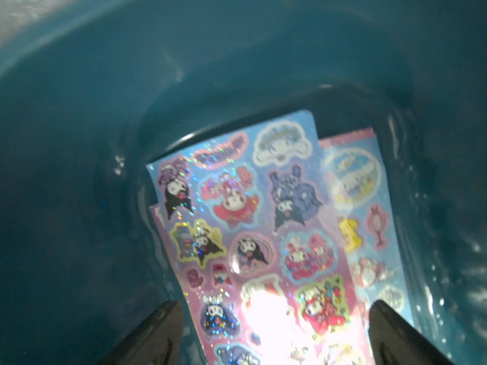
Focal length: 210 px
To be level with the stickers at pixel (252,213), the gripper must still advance 1 in.
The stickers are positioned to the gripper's left.
